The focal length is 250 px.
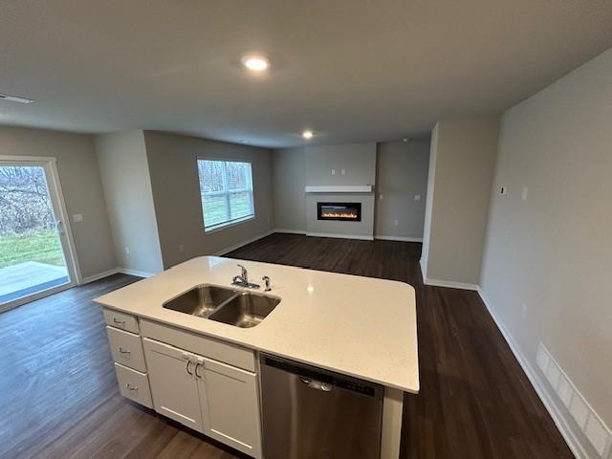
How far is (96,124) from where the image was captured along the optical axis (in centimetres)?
316

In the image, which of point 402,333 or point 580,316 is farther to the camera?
point 580,316

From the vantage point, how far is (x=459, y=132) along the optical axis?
320cm

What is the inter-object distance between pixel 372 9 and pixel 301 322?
59.2 inches

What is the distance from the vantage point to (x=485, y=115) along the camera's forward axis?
3004 mm

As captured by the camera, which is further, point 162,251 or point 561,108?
point 162,251

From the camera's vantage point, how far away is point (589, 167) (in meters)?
1.53

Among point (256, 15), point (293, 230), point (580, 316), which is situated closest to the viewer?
point (256, 15)

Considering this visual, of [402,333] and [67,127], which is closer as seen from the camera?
[402,333]

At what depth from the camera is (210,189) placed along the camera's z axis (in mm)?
5062

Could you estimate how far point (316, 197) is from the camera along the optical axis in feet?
21.3

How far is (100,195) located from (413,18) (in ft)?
16.4

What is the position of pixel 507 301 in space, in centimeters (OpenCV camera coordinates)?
(205, 74, 254)

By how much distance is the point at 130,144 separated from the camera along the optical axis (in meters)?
3.74

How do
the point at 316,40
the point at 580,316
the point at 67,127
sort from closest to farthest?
the point at 316,40
the point at 580,316
the point at 67,127

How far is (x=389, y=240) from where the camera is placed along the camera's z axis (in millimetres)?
6113

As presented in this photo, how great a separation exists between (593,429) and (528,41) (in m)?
2.13

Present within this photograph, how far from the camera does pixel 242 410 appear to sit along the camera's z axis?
138cm

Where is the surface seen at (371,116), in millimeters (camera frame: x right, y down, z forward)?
(782, -1353, 2975)

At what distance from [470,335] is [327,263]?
8.30 feet

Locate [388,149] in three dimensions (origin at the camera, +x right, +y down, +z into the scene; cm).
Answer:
(193, -186, 580)

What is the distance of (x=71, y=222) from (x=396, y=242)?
6155 mm

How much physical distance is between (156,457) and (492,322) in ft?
10.7
